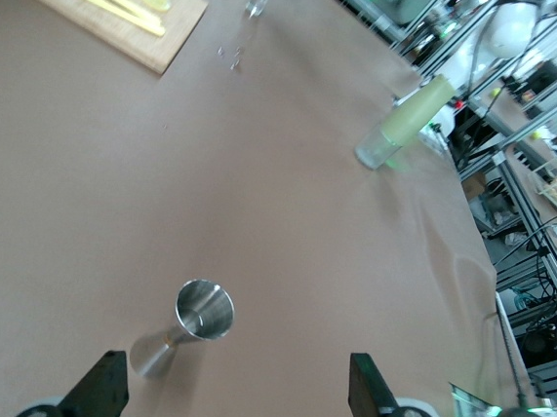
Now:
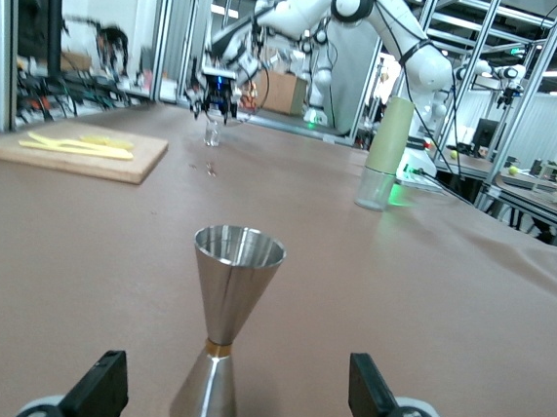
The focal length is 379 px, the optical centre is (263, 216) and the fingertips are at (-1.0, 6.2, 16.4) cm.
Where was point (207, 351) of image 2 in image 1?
[164, 339]
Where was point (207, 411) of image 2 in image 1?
[151, 366]
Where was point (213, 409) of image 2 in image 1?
[156, 366]
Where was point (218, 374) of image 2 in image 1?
[165, 353]
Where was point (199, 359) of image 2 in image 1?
[158, 337]
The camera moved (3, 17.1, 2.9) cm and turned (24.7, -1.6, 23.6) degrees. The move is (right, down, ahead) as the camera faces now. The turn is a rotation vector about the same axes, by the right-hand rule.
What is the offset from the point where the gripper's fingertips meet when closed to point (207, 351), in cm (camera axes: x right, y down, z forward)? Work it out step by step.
In image 1: (164, 339)
Lens distortion: small
With the camera's turn undone = (164, 339) rotated by (-24.7, 1.6, -23.6) degrees = (261, 601)
Shift in y = 601 - 351 = 250 px
Pixels from centre = 601 - 216 = 385 px
Depth = (focal length × move down - pixels from centre × move ahead) / shift = (379 × 17.1 - 385 × 2.9) / 250 = (6480.9 - 1116.5) / 250 = 5364.4 / 250 = 21.5 cm
Right of the camera = (x - centre x) × depth / focal length = (207 - 263) × 21.5 / 379 = -3.2 cm
Down from the camera = (y - centre y) × depth / focal length = (351 - 216) × 21.5 / 379 = 7.7 cm
Offset = (right, down, depth) - fingertips = (-3.2, 7.7, 21.5) - (-1.0, 6.2, 16.4) = (-2.2, 1.5, 5.1) cm
Would closing now pinch that exact spot? no
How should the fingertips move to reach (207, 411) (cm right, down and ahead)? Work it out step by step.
In image 1: (151, 366)
Lens distortion: small
With the camera's turn undone = (151, 366) rotated by (-24.7, 1.6, -23.6) degrees = (259, 655)
Shift in y = 655 - 411 = 244 px
Pixels from centre = 655 - 216 = 439 px
Depth = (focal length × move down - pixels from centre × move ahead) / shift = (379 × 17.1 - 439 × 2.9) / 244 = (6480.9 - 1273.1) / 244 = 5207.8 / 244 = 21.3 cm
Right of the camera = (x - centre x) × depth / focal length = (207 - 263) × 21.3 / 379 = -3.1 cm
Down from the camera = (y - centre y) × depth / focal length = (411 - 216) × 21.3 / 379 = 11.0 cm
Offset = (right, down, depth) - fingertips = (-3.1, 11.0, 21.3) - (-1.0, 6.2, 16.4) = (-2.1, 4.8, 4.9) cm
Would closing now pinch that exact spot? no
